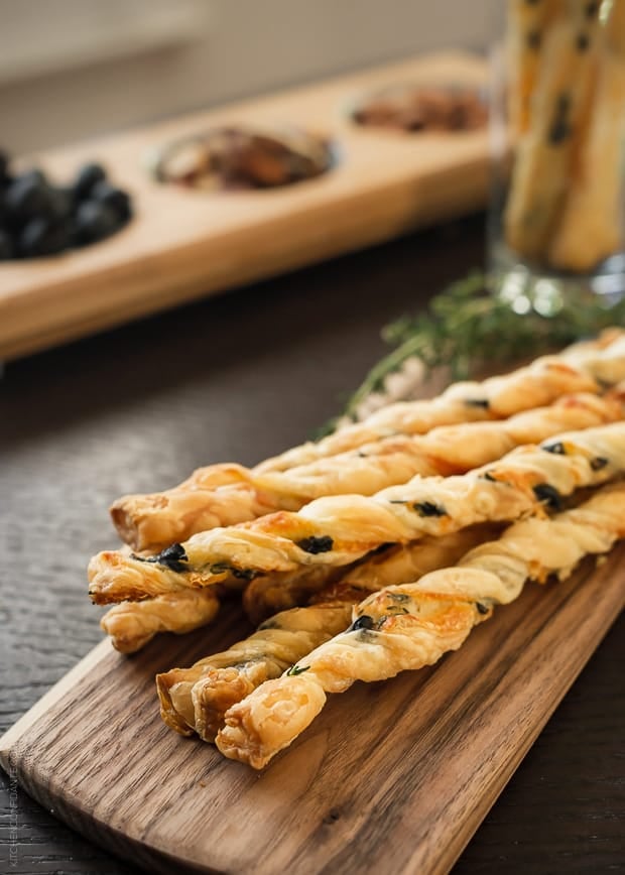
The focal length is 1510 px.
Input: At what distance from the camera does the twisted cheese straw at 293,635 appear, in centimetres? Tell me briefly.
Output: Looking through the camera, the twisted cheese straw at 293,635 is about 40.0 centimetres away.
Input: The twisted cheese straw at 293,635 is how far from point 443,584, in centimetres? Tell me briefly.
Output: The 3D distance between point 443,584 and the twisted cheese straw at 293,635 comes to 4.3 centimetres.
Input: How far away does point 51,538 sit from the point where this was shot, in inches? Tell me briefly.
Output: In camera coordinates, point 51,538 has a depth of 19.7 inches.
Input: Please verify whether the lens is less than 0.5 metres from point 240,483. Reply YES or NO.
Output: YES
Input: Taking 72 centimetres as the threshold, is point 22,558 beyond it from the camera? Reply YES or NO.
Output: NO
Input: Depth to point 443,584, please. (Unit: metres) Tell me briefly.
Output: Point 443,584 has a depth from the camera of 0.409 metres.
